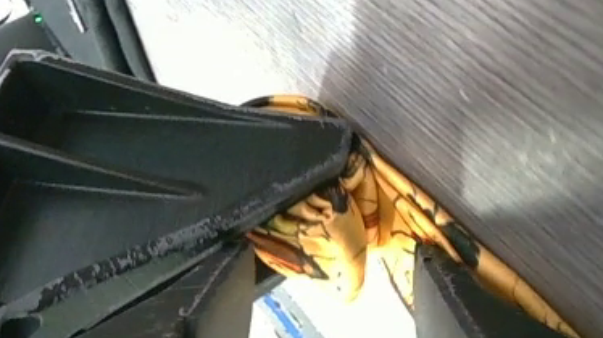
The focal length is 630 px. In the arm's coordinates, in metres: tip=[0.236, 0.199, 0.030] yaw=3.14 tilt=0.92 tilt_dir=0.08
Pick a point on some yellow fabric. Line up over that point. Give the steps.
Yellow fabric: pixel (373, 211)
Spot straight below the gripper: (376, 224)
Gap right in the picture: about -0.001 m
Gap up in the picture: about 0.005 m
Picture right, in the arm's axes = (cos(yaw), sin(yaw)) = (cos(3.14), sin(3.14)) = (-1.000, 0.002)
Picture up, in the arm's axes = (-sin(yaw), cos(yaw)) = (-0.002, -1.000)
Move = gap right * picture right + gap up * picture up = -0.001 * (-1.000, 0.002) + 0.005 * (-0.002, -1.000) = (0.001, -0.005) m
New position = tip + move = (0.236, 0.199) + (0.001, -0.005) = (0.237, 0.194) m
Distance to move = sqrt(0.001^2 + (-0.005)^2) = 0.005 m
Already lined up (within 0.02 m)? 0.005 < 0.02, so yes
